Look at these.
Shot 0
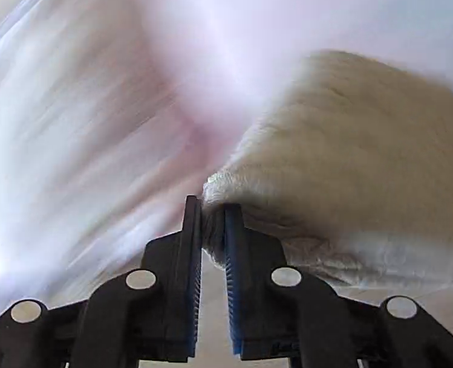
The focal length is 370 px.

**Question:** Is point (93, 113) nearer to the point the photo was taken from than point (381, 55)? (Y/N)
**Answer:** N

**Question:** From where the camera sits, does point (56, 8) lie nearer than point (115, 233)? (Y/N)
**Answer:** Y

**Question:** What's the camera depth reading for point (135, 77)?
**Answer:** 34.5 centimeters

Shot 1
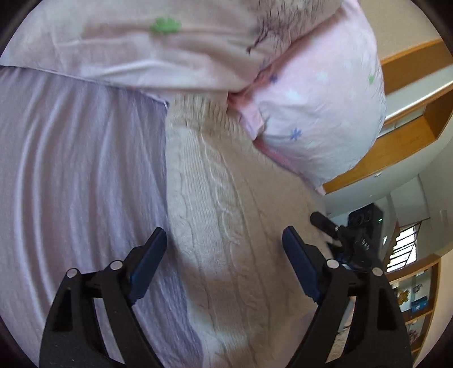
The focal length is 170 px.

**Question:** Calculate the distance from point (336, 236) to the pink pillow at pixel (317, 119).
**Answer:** 17.4 centimeters

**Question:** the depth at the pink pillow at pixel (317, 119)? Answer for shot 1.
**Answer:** 22.3 centimeters

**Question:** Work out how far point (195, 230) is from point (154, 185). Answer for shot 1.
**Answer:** 5.2 centimeters

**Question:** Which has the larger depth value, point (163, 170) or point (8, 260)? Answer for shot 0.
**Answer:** Point (8, 260)

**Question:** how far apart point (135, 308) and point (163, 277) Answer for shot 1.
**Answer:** 3.3 centimeters

